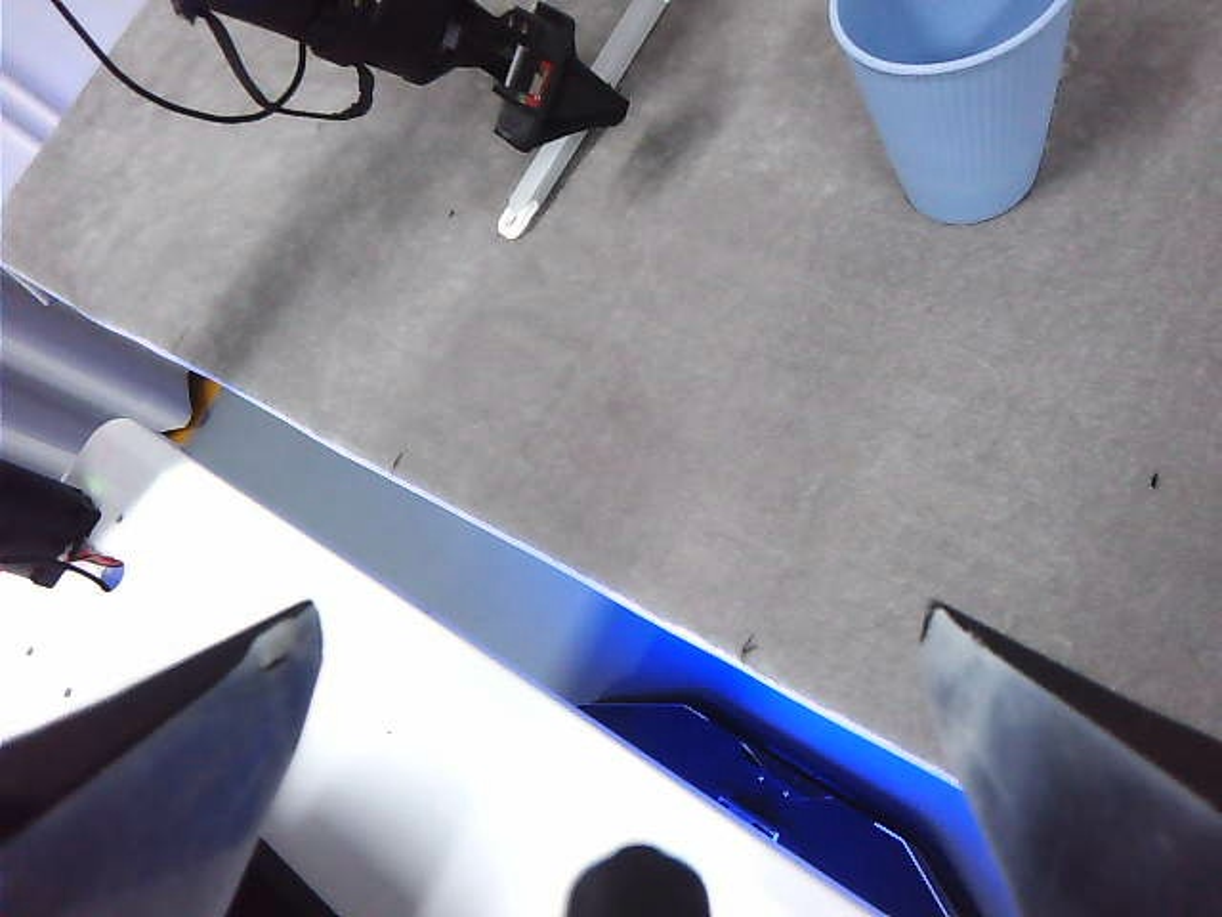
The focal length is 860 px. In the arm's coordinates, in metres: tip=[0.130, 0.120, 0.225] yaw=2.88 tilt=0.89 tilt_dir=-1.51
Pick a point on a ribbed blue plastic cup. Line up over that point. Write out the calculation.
Ribbed blue plastic cup: pixel (957, 75)
Where the gripper would land: (837, 775)
Gap right in the picture ≈ 0.075 m
Gap up in the picture ≈ 0.202 m
Picture right, in the arm's axes = (cos(yaw), sin(yaw)) = (cos(2.88), sin(2.88)) = (-0.966, 0.259)
Picture up, in the arm's axes = (-sin(yaw), cos(yaw)) = (-0.259, -0.966)
Move = gap right × picture right + gap up × picture up = 0.075 × (-0.966, 0.259) + 0.202 × (-0.259, -0.966) = (-0.125, -0.176) m
Goal = tip + move = (0.130, 0.120) + (-0.125, -0.176) = (0.005, -0.056) m
Length of the move = √((-0.125)² + (-0.176)²) = 0.216 m
Already lined up (within 0.02 m)? 0.216 ≥ 0.02, so no
